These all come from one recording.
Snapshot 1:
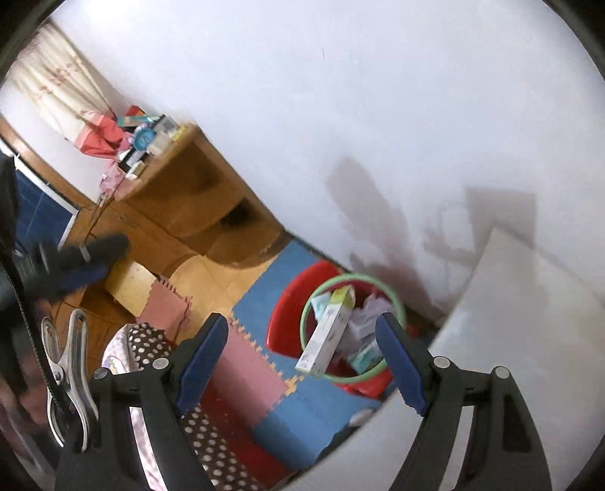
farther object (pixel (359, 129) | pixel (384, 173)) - Pixel (384, 173)
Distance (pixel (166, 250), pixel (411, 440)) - 1657 mm
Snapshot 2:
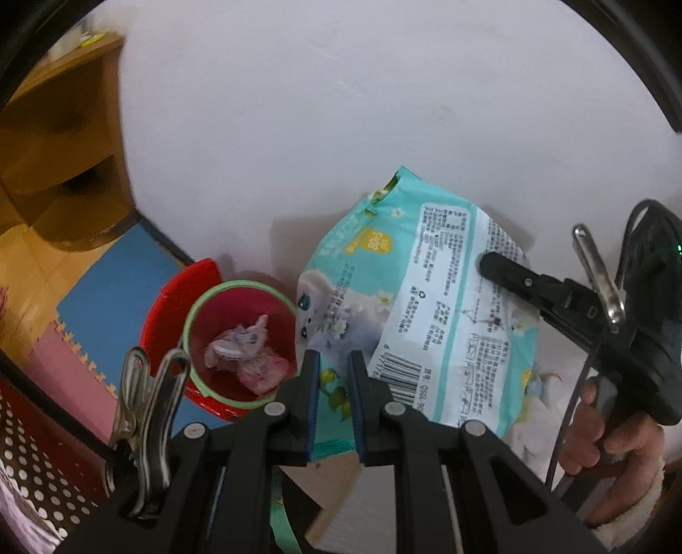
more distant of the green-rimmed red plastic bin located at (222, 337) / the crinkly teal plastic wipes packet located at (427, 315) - The green-rimmed red plastic bin
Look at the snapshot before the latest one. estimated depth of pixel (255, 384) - 976 mm
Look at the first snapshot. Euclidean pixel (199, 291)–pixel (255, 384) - 726 mm
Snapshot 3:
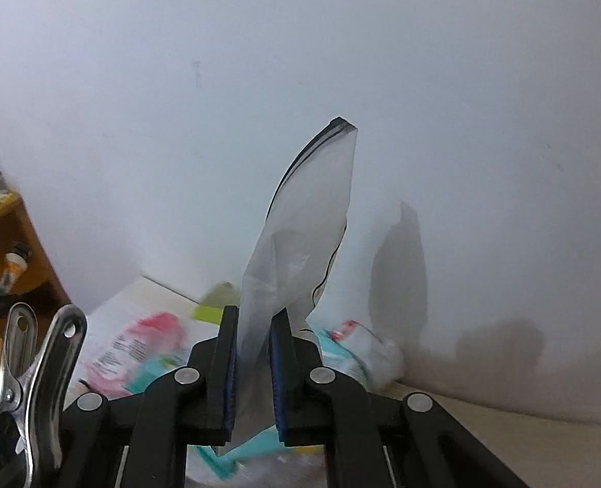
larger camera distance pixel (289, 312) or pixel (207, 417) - Pixel (289, 312)
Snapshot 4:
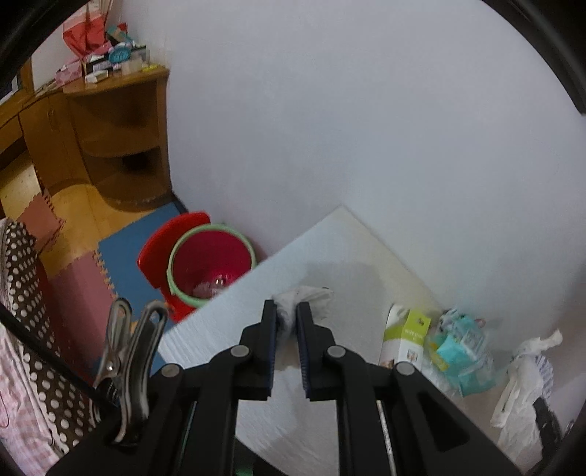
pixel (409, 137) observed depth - 291 mm
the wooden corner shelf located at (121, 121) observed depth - 776 mm
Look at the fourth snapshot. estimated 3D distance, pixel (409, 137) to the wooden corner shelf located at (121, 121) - 1258 mm
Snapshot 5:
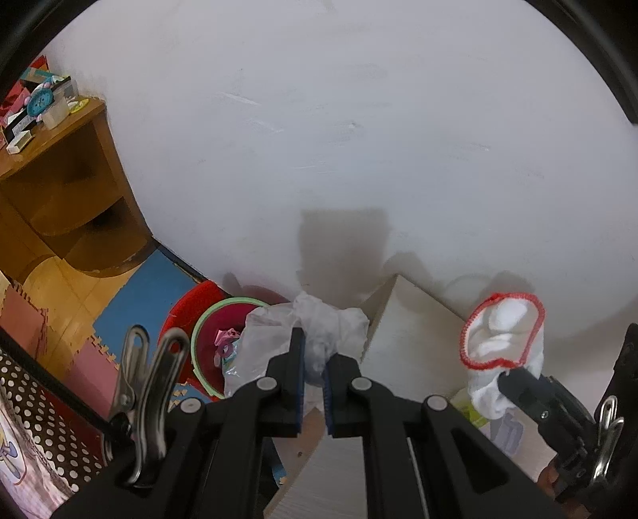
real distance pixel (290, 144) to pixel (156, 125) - 363 mm
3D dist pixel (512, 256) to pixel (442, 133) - 195 mm
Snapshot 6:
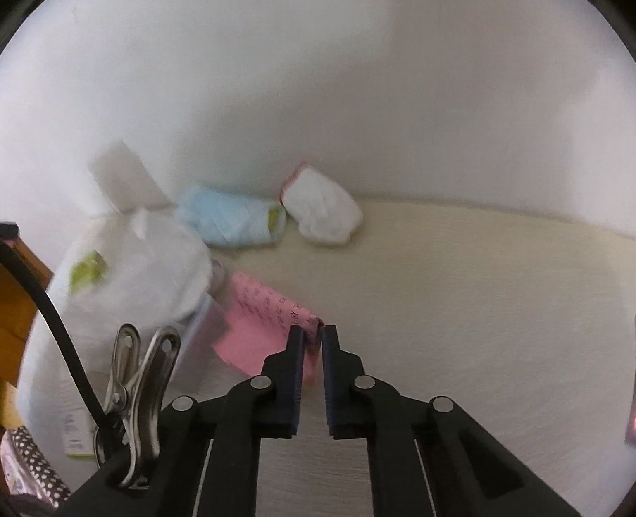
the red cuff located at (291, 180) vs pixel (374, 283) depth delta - 48 mm
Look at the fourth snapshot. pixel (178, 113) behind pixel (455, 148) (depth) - 425 mm
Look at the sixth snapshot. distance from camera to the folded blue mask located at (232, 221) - 238 mm
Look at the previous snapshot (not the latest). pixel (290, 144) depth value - 317 mm
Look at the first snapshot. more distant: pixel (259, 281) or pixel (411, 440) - Pixel (259, 281)
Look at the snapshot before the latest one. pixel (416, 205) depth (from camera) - 294 mm
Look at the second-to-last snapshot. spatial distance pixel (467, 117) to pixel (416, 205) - 140 mm
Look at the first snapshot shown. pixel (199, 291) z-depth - 1404 mm
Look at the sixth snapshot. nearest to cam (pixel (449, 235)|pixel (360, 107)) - Pixel (360, 107)
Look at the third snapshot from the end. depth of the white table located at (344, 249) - 391 mm
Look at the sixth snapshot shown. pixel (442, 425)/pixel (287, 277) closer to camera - Pixel (442, 425)
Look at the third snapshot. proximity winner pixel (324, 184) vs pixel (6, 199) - Pixel (324, 184)
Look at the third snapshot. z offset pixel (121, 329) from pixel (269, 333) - 308 mm
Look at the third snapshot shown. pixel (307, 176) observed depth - 106 mm
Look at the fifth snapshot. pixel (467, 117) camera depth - 174 mm
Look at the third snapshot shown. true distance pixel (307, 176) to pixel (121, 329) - 441 mm
